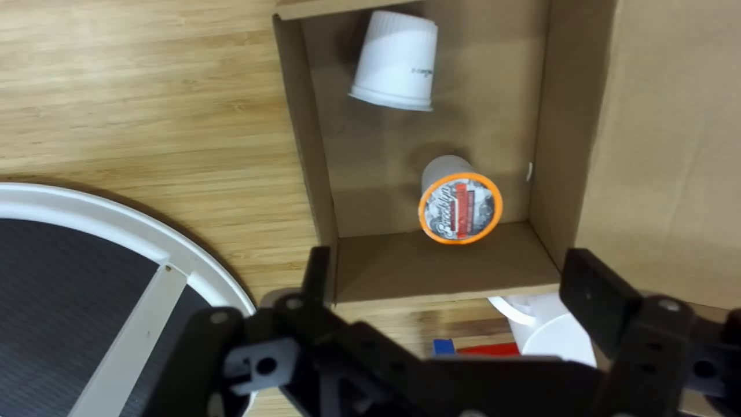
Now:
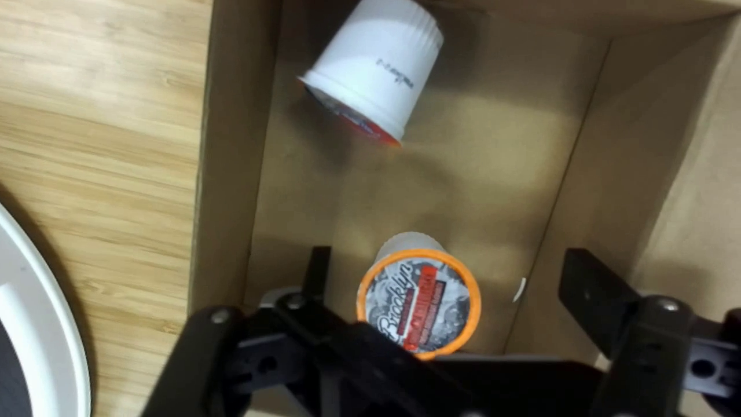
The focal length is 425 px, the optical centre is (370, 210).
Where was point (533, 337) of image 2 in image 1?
[544, 203]
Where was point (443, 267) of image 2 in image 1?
[470, 181]
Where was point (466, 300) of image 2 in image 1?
[491, 197]
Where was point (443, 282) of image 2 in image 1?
[472, 191]
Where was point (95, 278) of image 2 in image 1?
[236, 250]
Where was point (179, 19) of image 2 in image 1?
[232, 62]
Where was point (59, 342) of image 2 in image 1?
[231, 295]
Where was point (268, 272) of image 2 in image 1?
[349, 212]
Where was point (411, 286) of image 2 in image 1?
[452, 199]
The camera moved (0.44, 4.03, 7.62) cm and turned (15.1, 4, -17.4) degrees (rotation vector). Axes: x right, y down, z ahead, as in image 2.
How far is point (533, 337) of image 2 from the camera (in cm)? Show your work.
In image 1: (544, 203)
Lens distortion: small
Corrected for the turn = (544, 203) rotated by (-15.1, -4, 17.4) degrees = (495, 364)
Shift in x = 495 - 533 = -38 px
Pixels from centre = 495 - 370 = 125 px
Depth = (focal length * move right - pixels from centre * move ahead) / shift = (425 * 0.44 - 125 * 7.62) / (-38) = (187 - 952.5) / (-38) = -765.5 / (-38) = 20.1 cm
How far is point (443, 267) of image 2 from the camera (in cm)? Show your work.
In image 1: (470, 181)
Lens distortion: small
Corrected for the turn = (470, 181) rotated by (-15.1, -4, 17.4) degrees = (429, 320)
Shift in y = 320 - 267 = 53 px
Pixels from centre = 320 - 210 = 110 px
Depth = (focal length * move down - pixels from centre * move ahead) / shift = (425 * 4.03 - 110 * 7.62) / 53 = (1712.75 - 838.2) / 53 = 874.55 / 53 = 16.5 cm
